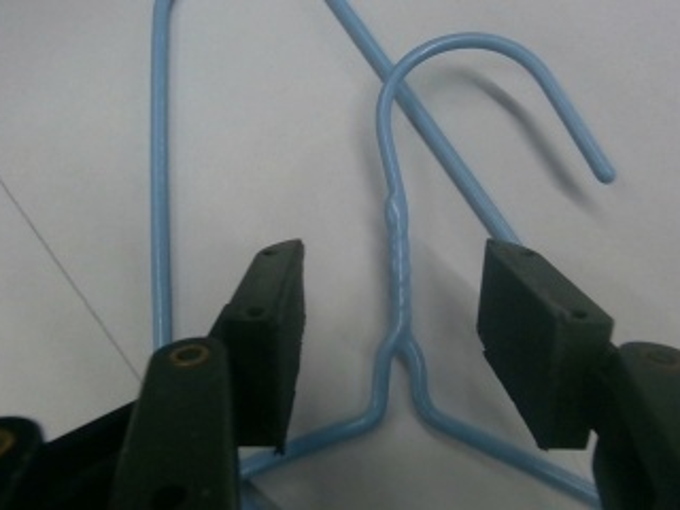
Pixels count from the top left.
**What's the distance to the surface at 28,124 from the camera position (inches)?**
about 5.6 in

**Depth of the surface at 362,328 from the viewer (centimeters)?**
about 12.0 cm

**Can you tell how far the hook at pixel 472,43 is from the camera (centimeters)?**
about 13.4 cm

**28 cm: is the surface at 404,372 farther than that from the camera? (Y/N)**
N

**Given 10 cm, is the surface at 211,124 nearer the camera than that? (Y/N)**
N

